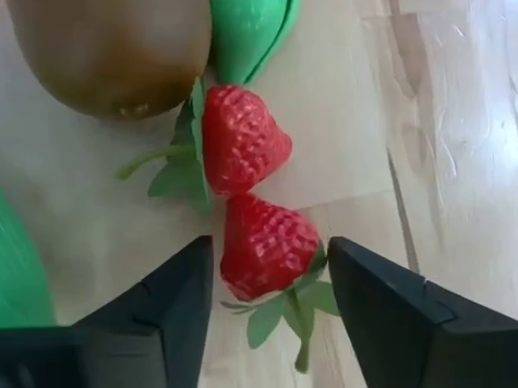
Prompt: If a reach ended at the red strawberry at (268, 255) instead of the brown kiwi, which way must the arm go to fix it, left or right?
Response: left

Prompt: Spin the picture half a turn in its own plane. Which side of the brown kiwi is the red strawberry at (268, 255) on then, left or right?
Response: left

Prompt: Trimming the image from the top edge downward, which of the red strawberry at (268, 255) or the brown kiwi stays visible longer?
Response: the red strawberry

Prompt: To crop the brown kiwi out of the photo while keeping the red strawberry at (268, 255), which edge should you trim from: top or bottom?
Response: top

